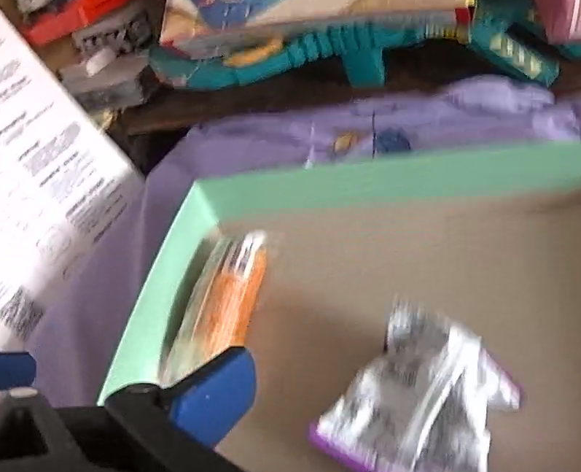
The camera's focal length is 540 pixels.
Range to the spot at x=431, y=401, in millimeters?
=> ~248 mm
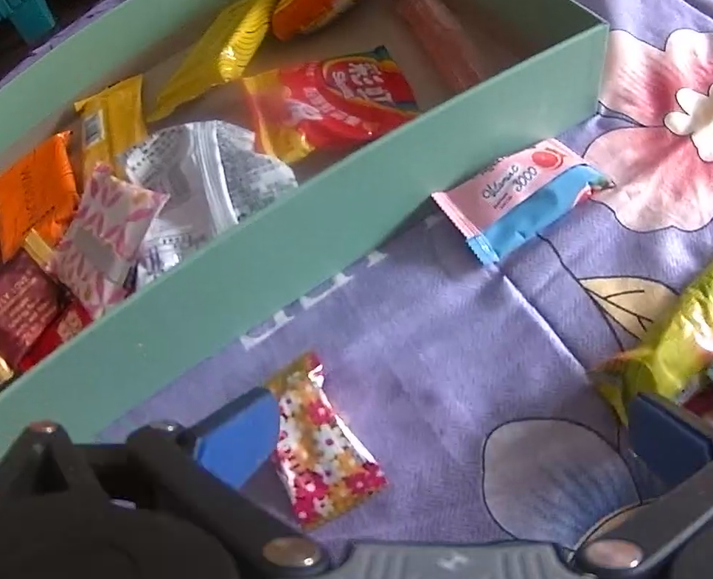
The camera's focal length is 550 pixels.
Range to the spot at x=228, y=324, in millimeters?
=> ~223 mm
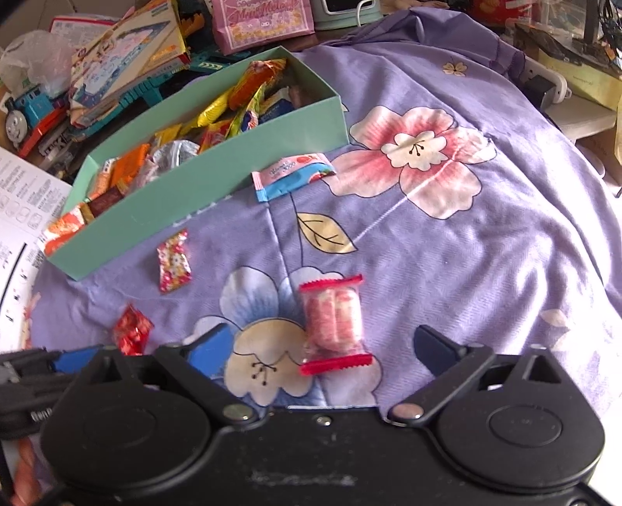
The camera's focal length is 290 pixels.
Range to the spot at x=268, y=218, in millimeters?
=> ~249 mm
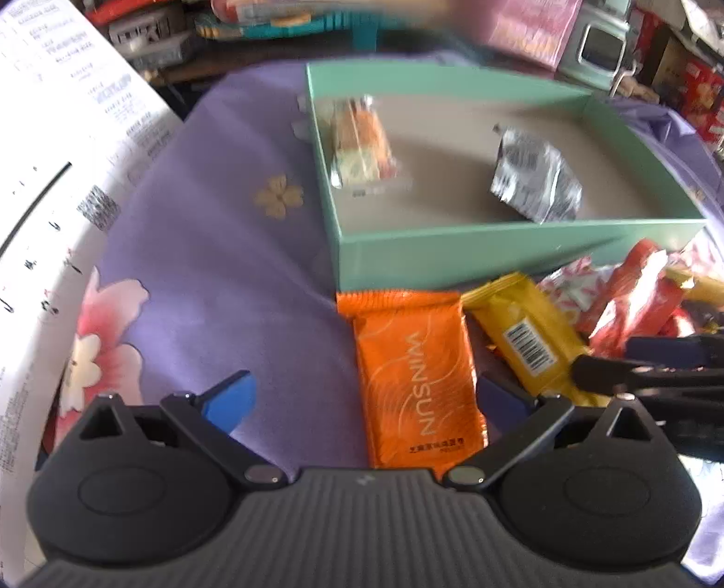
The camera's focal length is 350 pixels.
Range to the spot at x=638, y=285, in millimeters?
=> ~165 mm
